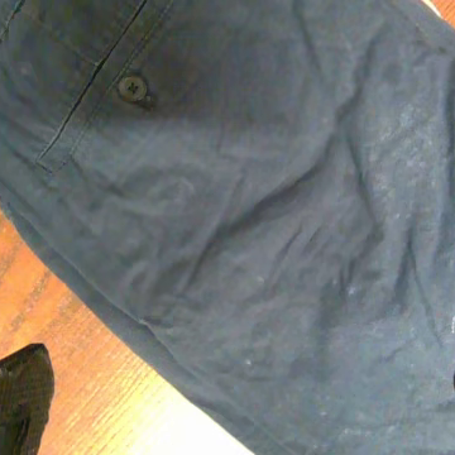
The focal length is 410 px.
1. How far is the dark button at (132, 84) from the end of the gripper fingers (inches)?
Looks like 7.6in.
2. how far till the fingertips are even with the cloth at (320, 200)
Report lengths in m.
About 0.160m.
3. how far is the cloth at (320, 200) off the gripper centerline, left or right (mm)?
From here, 41mm to the right.
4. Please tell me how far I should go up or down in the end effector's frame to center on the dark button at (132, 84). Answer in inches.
Move 1.9in up.
